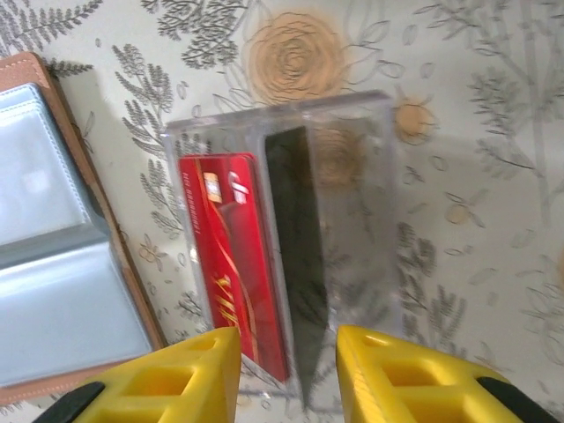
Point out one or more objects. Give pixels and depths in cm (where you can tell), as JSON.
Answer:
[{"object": "dark card", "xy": [297, 248]}, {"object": "red card", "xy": [231, 256], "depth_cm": 12.8}]

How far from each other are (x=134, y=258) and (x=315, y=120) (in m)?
0.109

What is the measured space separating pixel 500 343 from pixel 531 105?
0.381 ft

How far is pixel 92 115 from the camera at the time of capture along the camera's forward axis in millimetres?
152

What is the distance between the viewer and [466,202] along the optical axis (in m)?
0.155

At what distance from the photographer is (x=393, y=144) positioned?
150mm

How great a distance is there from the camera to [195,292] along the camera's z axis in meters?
0.173

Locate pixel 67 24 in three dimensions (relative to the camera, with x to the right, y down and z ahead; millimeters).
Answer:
(-91, -78, 142)

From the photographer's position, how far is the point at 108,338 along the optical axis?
0.560ft

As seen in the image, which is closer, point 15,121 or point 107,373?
point 107,373

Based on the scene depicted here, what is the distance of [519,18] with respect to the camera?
0.443 ft

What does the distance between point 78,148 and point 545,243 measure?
21.8 centimetres

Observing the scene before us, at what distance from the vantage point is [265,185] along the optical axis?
0.106 metres

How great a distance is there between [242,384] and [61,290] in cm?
10.4

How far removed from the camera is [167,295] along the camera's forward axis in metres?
0.174

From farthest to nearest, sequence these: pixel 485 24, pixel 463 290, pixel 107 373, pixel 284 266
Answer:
pixel 463 290, pixel 485 24, pixel 284 266, pixel 107 373

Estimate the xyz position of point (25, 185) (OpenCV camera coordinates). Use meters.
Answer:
(-0.113, -0.011, 0.149)

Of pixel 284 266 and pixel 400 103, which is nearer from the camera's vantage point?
pixel 284 266
